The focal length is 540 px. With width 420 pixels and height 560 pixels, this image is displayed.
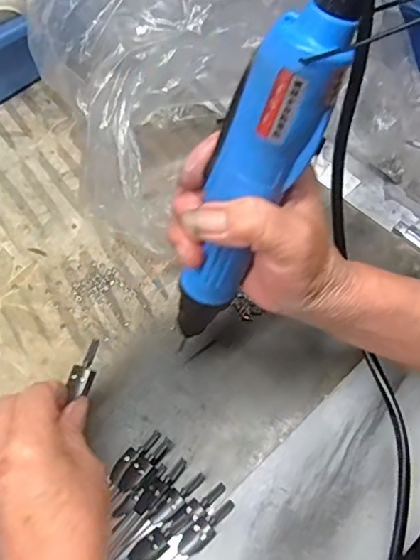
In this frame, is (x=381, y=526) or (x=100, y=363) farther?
(x=100, y=363)

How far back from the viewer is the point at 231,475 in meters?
0.36

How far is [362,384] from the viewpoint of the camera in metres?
0.37

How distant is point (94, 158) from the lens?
1.408 ft

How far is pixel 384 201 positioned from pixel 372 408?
7.31 inches

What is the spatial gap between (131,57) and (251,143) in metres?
0.23

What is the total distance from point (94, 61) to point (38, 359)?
23.8 centimetres

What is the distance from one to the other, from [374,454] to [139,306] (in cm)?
19.9

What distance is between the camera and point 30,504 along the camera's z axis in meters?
0.26

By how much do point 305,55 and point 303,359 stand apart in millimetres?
248

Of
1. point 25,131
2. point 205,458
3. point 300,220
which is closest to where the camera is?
point 300,220

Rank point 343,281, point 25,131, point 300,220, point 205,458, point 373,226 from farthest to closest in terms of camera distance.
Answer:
point 25,131, point 373,226, point 205,458, point 343,281, point 300,220

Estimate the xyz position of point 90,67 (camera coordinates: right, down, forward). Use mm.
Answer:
(-96, -171, 426)

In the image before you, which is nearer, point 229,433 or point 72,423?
point 72,423

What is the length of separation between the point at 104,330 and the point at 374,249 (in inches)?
8.78

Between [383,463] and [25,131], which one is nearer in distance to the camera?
[383,463]

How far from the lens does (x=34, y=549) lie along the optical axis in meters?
0.26

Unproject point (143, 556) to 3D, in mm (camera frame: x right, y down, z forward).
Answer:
(-39, 163, 327)

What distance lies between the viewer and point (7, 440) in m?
0.27

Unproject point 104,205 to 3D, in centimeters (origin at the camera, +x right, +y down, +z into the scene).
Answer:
(-8.5, -6.0, 42.9)

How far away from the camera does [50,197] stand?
0.48 metres

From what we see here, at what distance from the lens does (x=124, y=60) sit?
0.41 m

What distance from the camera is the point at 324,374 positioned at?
0.39 metres
